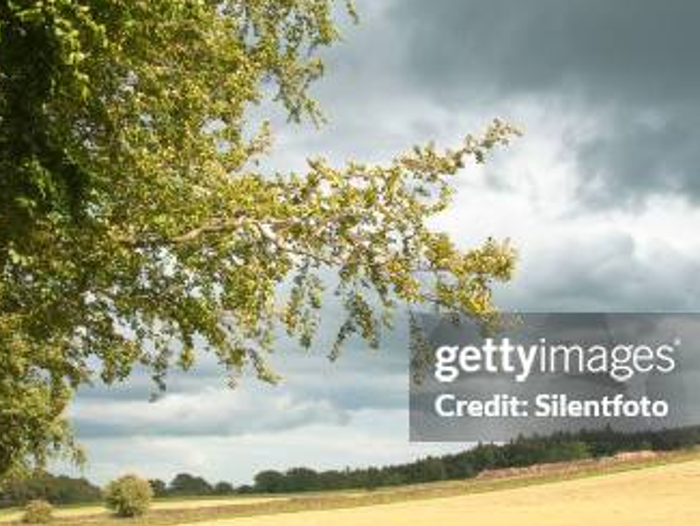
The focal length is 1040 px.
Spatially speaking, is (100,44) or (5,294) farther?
(5,294)

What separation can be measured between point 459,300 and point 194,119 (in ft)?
13.2

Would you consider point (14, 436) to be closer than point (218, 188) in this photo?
No

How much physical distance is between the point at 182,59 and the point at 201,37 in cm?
69

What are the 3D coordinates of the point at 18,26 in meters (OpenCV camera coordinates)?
(-2.94, -2.09, 9.03)

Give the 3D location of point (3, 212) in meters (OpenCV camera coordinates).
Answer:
(-3.72, -0.54, 10.96)

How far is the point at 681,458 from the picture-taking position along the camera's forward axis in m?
78.4

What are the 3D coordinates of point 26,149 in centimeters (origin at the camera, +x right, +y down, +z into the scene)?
(-323, -113, 1021)

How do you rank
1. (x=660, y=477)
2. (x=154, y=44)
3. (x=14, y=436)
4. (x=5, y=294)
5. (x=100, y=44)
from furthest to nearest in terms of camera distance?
(x=660, y=477), (x=14, y=436), (x=5, y=294), (x=154, y=44), (x=100, y=44)

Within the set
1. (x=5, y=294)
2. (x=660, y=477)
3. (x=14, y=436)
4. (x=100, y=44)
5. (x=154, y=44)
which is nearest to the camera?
(x=100, y=44)

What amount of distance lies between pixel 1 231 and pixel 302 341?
177 inches

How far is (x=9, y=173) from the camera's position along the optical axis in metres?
10.4

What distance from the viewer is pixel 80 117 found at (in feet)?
41.7

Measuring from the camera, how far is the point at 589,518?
51.3m

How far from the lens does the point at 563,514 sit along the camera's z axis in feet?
181

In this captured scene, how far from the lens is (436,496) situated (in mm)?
80284

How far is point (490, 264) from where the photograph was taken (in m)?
12.9

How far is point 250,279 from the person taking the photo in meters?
12.7

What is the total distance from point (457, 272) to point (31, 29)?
6.06 m

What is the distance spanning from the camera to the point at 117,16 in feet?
30.1

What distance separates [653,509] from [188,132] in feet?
145

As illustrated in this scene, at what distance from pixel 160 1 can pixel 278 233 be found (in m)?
4.20

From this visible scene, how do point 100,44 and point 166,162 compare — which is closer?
point 100,44
